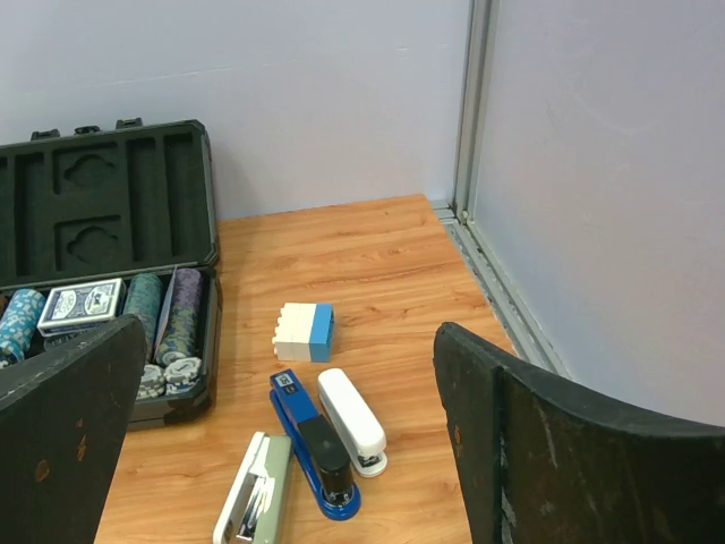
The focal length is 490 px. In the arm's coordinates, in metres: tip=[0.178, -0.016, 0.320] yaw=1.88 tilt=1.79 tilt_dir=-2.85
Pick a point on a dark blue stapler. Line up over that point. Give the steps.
Dark blue stapler: at (316, 448)
Going straight down, the gripper lands: below the image
Error right in the image: about -0.009 m
Error up in the image: about 0.120 m
Image right, in the arm's axes = (cos(yaw), sin(yaw)) = (cos(1.88), sin(1.88)) = (-0.304, 0.953)
Image up, in the arm's axes = (-sin(yaw), cos(yaw)) = (-0.953, -0.304)
Move = error right * image right + error up * image up = -0.009 * (-0.304, 0.953) + 0.120 * (-0.953, -0.304) = (-0.112, -0.045) m
Target = tip + move = (0.178, -0.016) + (-0.112, -0.045) = (0.066, -0.061) m
Distance to move = sqrt((-0.112)^2 + (-0.045)^2) = 0.121 m
Lined up before the move (within 0.02 m)? 0.121 >= 0.02, so no
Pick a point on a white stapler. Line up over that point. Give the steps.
White stapler: at (352, 418)
Going straight down, the gripper lands: below the image
Error right in the image: about 0.023 m
Error up in the image: about 0.153 m
Image right, in the arm's axes = (cos(yaw), sin(yaw)) = (cos(1.88), sin(1.88)) = (-0.304, 0.953)
Image up, in the arm's axes = (-sin(yaw), cos(yaw)) = (-0.953, -0.304)
Move = error right * image right + error up * image up = 0.023 * (-0.304, 0.953) + 0.153 * (-0.953, -0.304) = (-0.153, -0.025) m
Target = tip + move = (0.178, -0.016) + (-0.153, -0.025) = (0.025, -0.041) m
Distance to move = sqrt((-0.153)^2 + (-0.025)^2) = 0.155 m
Lined up before the move (within 0.02 m)? 0.155 >= 0.02, so no
